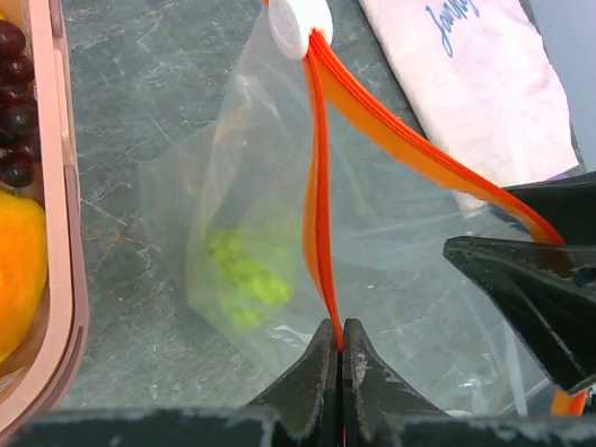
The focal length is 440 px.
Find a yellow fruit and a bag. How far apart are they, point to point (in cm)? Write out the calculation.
Yellow fruit: at (14, 243), depth ≈ 24.3 cm
Bag: at (234, 200), depth ≈ 38.2 cm
Difference across the image ≈ 9.9 cm
Depth difference = 38.2 − 24.3 = 13.9 cm
Distance = √(difference across the image² + depth difference²) = √(9.9² + 13.9²) = 17.1 cm
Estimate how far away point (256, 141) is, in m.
0.401
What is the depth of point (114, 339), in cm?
32.1
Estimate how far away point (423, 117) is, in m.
0.474
